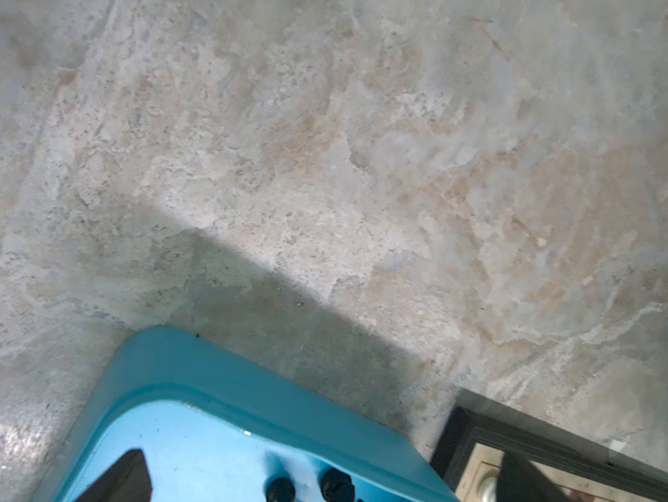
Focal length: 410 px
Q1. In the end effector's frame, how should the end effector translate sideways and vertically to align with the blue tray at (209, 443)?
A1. It's 5.3 centimetres to the left and 8.9 centimetres down.

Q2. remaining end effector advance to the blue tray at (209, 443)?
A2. Estimated 7.7 centimetres.

